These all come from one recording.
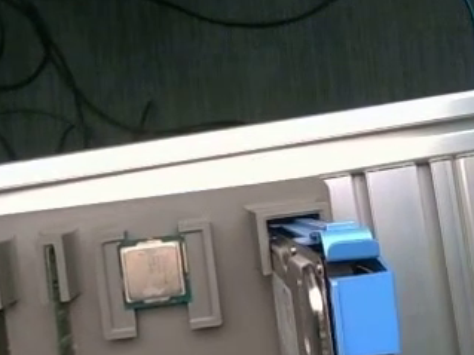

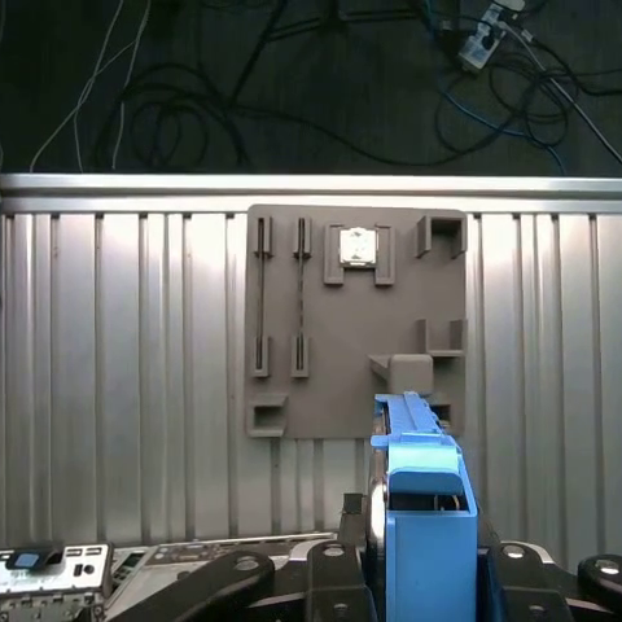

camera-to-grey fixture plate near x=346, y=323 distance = 48 cm.
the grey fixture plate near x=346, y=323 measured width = 20 cm.
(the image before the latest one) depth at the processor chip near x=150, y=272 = 32 cm.
